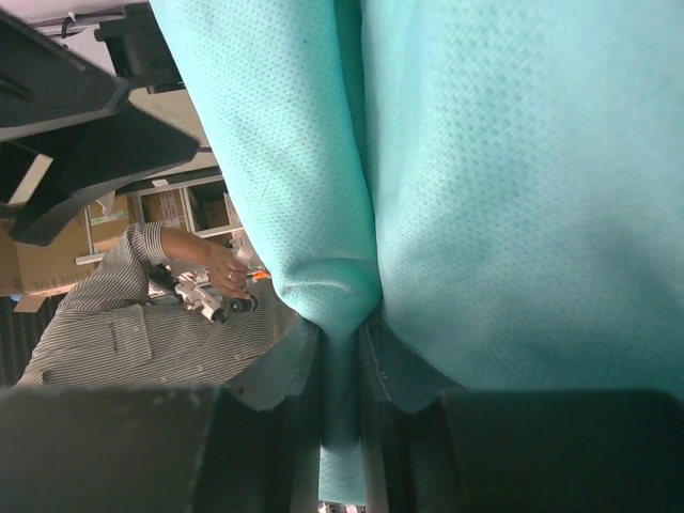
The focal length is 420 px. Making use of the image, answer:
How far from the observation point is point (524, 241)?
0.09m

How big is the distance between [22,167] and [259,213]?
19.6 cm

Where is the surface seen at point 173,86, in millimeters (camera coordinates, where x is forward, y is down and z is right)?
(467, -201, -195)

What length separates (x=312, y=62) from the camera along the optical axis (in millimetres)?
116

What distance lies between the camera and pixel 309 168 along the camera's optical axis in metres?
0.12

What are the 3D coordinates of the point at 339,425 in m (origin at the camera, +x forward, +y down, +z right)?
(0.122, 0.048, -0.002)

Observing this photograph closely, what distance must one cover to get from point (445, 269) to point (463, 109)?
0.04 meters

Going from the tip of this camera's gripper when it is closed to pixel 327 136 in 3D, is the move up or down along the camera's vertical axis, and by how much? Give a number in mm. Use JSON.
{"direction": "up", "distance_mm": 54}

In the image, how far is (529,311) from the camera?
3.76 inches

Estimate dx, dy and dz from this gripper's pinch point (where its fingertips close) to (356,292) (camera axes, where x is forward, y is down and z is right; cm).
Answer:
(-2.5, -0.9, 0.5)

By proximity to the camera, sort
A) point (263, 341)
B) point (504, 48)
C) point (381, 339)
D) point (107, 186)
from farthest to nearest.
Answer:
point (263, 341), point (107, 186), point (381, 339), point (504, 48)

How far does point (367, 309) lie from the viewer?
0.13 metres

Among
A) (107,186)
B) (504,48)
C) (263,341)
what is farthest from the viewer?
(263,341)

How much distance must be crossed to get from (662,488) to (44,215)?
0.29 metres

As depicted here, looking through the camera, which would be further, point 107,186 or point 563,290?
point 107,186

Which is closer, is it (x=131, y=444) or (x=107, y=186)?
(x=131, y=444)

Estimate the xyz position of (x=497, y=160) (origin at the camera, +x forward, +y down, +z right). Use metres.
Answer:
(0.090, -0.022, 0.033)

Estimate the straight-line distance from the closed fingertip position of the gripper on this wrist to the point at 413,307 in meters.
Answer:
0.04

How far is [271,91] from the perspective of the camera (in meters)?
0.12

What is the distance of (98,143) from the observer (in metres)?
0.23

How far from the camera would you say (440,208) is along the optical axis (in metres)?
0.10

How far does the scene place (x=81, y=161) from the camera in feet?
0.77

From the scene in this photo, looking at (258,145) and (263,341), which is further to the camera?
(263,341)

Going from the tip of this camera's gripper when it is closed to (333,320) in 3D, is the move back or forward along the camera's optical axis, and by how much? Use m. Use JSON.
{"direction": "back", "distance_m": 0.027}

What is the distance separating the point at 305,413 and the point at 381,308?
0.203 feet

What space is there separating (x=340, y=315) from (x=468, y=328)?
0.120 ft
